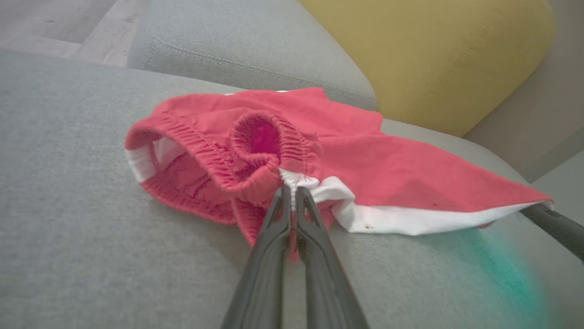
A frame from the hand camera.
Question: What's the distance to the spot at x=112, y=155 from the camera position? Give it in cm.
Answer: 14.6 cm

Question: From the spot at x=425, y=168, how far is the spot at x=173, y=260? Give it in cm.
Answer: 20.7 cm

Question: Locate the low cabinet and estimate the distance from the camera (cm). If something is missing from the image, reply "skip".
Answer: skip

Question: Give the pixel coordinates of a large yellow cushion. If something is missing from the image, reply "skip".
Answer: x=434, y=59

